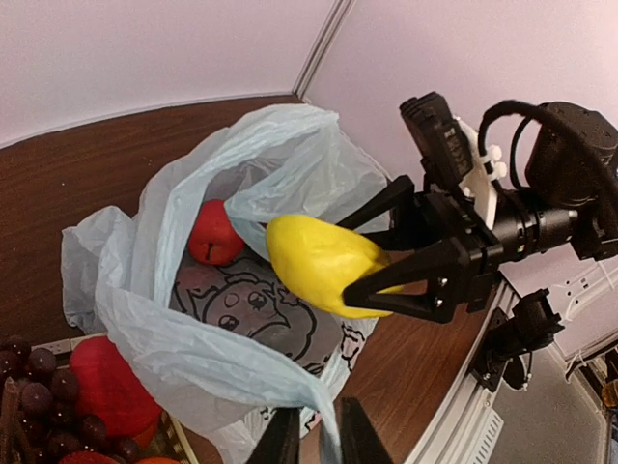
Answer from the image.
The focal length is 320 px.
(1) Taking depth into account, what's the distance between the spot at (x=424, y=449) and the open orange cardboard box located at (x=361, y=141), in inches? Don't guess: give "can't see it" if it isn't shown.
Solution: can't see it
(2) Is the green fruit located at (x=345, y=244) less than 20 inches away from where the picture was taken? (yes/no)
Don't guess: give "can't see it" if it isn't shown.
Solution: can't see it
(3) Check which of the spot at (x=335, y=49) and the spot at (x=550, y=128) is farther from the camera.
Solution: the spot at (x=335, y=49)
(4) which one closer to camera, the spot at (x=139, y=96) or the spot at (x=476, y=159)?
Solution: the spot at (x=476, y=159)
